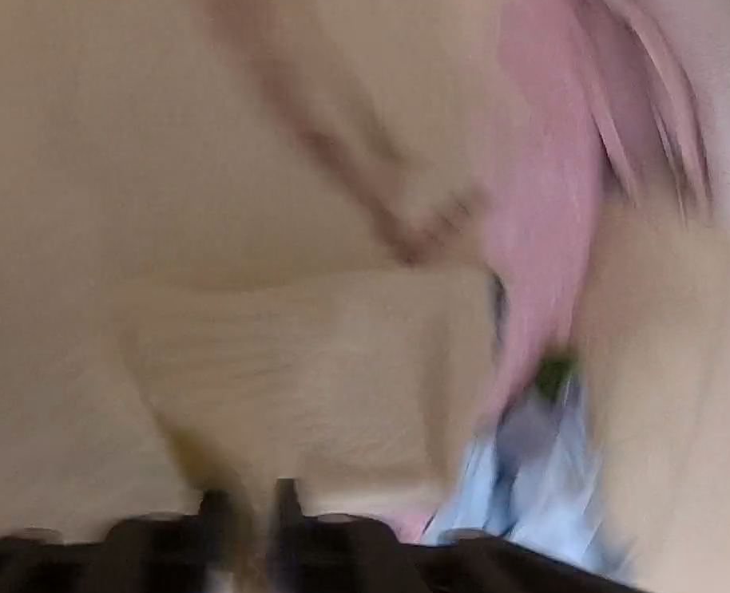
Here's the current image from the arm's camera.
How far back from the lens is the spot at (535, 237)? Answer: 20.8 inches.
How far back from the lens is the spot at (625, 383)? Answer: 33.3 inches.
How far back from the lens is the spot at (184, 448)? Answer: 5.9 inches.
How far back from the lens is the spot at (677, 357)? Answer: 33.6 inches.
